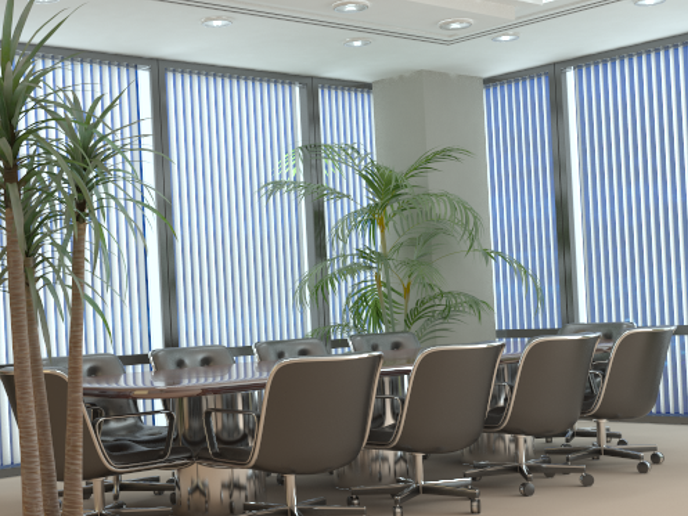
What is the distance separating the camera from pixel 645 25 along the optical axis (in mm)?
9322

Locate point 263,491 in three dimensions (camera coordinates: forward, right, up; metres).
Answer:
(6.38, -0.42, -1.23)

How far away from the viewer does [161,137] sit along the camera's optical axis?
9.37 metres

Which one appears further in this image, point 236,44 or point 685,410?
point 685,410

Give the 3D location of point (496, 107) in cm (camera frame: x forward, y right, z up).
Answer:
(1122, 137, 136)

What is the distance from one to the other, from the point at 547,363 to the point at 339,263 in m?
4.33

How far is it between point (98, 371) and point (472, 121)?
4914 millimetres

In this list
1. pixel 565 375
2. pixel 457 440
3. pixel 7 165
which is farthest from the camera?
pixel 565 375

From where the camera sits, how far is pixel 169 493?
7.22 m

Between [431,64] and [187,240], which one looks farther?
[431,64]

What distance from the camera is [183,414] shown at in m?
6.28

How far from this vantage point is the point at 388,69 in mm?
10428

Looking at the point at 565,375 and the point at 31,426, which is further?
the point at 565,375

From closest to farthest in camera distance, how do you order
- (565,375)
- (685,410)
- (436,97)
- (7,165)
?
(7,165) → (565,375) → (685,410) → (436,97)

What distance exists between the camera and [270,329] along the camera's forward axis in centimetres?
1015

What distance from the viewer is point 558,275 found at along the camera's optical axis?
35.3 feet

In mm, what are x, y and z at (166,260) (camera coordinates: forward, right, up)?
(9315, -1363, -22)

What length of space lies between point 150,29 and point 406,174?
2.50m

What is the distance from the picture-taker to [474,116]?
431 inches

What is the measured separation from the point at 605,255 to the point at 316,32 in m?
3.27

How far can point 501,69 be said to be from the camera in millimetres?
10754

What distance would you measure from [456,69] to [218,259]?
269cm

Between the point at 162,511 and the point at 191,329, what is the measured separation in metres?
3.70
